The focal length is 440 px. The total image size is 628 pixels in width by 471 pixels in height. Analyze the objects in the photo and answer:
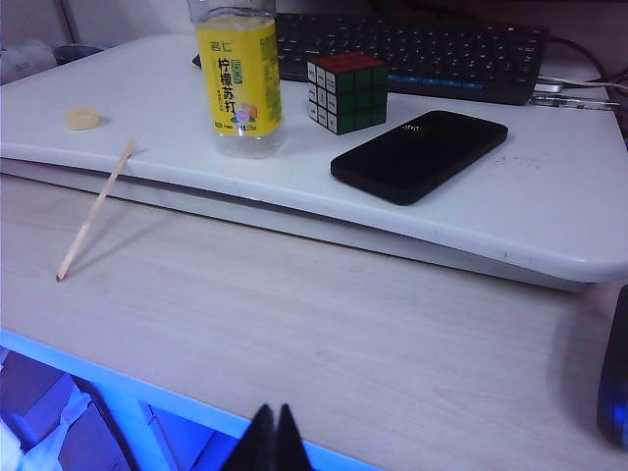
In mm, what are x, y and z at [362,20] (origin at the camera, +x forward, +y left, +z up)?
(610, -58, 291)

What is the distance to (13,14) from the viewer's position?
31.79 inches

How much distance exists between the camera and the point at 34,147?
434 mm

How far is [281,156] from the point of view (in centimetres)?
39.9

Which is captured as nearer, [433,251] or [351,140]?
[433,251]

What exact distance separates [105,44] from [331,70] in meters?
0.715

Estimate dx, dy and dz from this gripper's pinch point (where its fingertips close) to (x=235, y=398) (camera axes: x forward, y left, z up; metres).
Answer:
(0.170, 0.041, -0.061)

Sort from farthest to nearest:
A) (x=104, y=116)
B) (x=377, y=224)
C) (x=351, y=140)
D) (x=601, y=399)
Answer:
(x=104, y=116) > (x=351, y=140) > (x=377, y=224) > (x=601, y=399)

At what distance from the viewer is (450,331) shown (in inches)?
11.82

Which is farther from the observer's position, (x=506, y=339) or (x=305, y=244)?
(x=305, y=244)

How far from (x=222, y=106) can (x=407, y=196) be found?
0.564 feet

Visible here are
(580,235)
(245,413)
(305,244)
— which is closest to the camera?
(245,413)

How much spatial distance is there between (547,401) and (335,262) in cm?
17.5

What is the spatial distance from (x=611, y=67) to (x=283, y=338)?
1.930 ft

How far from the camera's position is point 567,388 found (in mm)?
262

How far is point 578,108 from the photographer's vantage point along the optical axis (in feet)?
1.499

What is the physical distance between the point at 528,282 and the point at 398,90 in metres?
0.286

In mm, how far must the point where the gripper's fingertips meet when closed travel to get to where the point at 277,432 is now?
13

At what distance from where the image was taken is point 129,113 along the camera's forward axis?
499mm

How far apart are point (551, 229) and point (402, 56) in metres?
0.327

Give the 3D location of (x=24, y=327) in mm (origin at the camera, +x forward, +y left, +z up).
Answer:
(320, 211, -67)

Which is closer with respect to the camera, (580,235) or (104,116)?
(580,235)

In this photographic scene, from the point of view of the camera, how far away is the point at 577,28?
0.590 m

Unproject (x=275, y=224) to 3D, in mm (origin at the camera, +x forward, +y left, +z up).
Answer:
(389, 39, 9)

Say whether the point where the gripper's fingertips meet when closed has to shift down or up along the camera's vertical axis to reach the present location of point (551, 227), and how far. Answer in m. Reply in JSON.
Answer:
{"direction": "up", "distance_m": 0.042}

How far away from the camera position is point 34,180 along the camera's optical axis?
1.608 feet

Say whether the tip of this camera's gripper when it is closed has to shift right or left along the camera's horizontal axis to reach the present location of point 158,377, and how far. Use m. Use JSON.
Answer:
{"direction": "left", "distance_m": 0.092}
